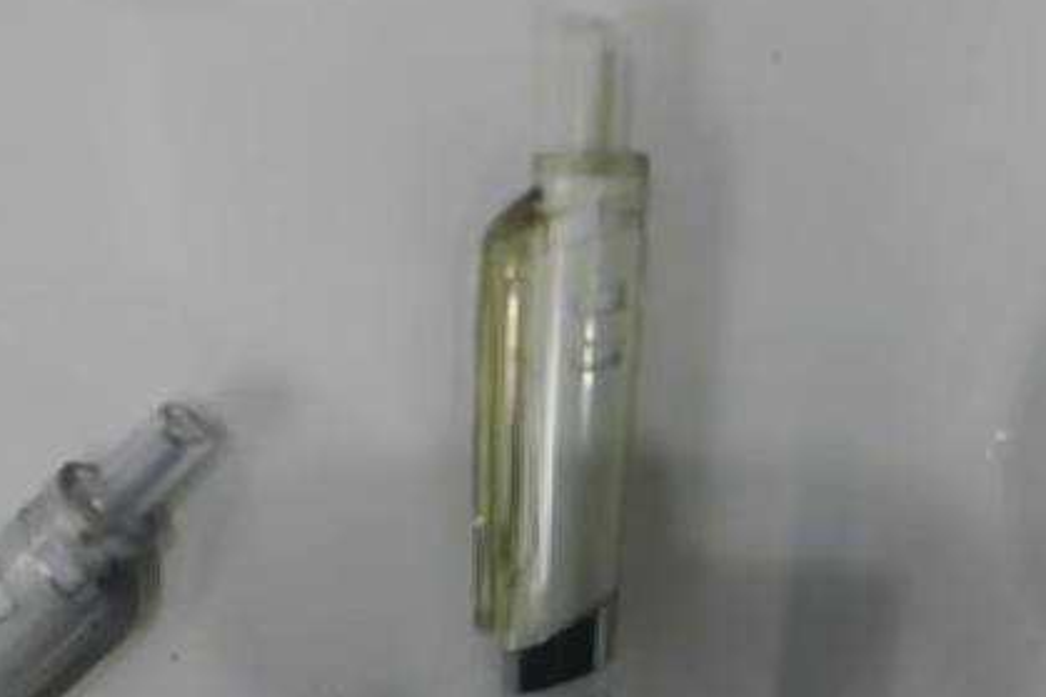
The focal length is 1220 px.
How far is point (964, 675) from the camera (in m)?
0.133
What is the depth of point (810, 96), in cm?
11.7
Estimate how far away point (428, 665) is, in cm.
13.1
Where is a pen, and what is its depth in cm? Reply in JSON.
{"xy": [562, 256], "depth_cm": 11.5}
